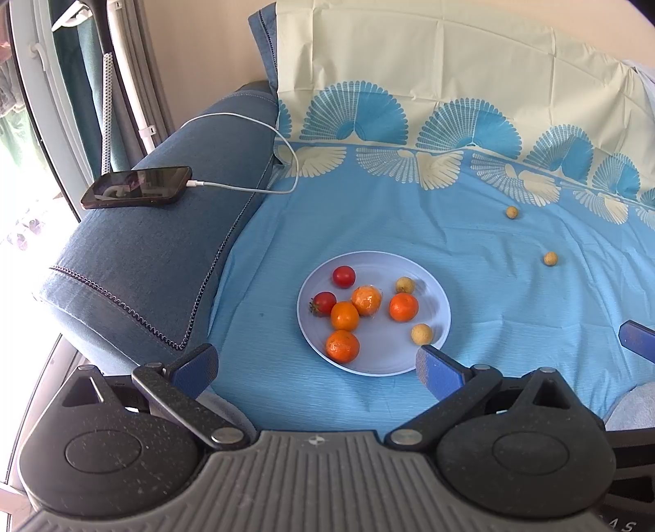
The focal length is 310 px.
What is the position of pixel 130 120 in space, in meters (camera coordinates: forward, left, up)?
(0.696, 0.565, 0.461)

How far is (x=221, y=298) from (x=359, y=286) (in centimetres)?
19.9

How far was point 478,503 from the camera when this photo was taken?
35mm

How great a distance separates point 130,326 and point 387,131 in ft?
2.21

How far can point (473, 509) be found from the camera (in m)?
0.03

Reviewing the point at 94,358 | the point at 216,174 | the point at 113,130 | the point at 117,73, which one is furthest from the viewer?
the point at 113,130

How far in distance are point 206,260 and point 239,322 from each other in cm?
9.8

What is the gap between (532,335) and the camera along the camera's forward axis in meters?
0.35

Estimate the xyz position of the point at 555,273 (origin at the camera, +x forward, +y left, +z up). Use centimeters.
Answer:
(42.2, -41.8, 0.1)

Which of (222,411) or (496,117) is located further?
(496,117)

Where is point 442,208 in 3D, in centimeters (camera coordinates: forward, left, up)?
(55.0, -23.9, 12.7)

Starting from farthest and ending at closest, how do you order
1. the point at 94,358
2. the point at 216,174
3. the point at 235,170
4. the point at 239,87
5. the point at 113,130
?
the point at 239,87 > the point at 113,130 > the point at 235,170 > the point at 216,174 > the point at 94,358

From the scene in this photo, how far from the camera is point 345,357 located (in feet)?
1.09

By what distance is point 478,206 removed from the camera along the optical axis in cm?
54.9

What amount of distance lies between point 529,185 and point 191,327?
765 mm

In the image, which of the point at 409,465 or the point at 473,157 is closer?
the point at 409,465

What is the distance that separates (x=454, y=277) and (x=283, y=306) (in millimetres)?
260

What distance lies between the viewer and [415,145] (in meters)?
0.68

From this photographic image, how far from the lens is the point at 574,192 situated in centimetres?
57.3

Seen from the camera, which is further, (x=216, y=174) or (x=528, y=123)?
(x=528, y=123)

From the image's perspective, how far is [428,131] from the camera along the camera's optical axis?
649 mm

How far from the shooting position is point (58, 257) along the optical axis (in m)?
0.26

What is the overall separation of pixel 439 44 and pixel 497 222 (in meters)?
0.44
